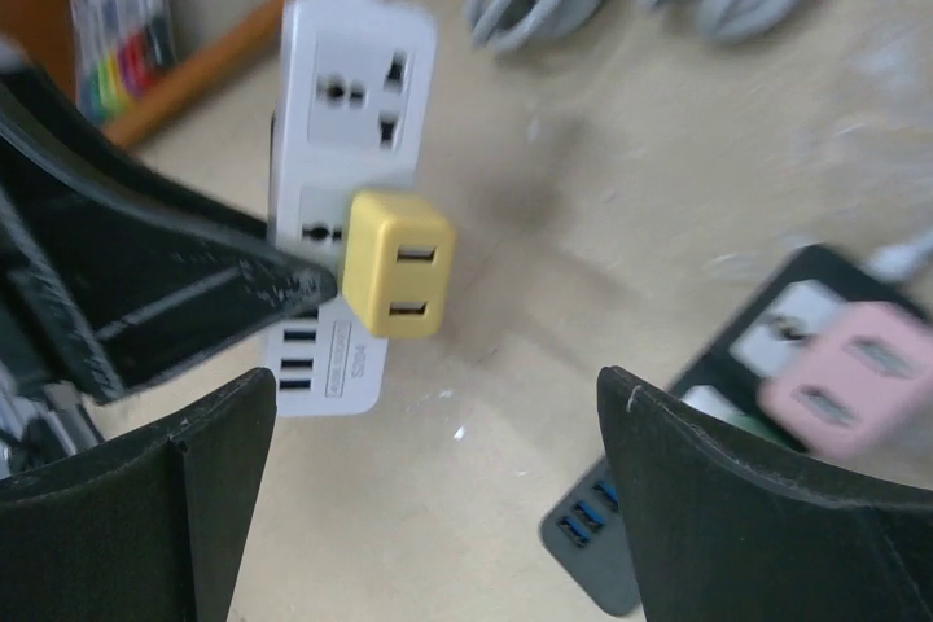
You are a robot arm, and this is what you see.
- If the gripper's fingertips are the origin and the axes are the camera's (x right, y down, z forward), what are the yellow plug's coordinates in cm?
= (-1.2, -3.5, 2.4)
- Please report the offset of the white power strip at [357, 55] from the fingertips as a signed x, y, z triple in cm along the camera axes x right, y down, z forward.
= (-2.6, -10.2, 3.4)
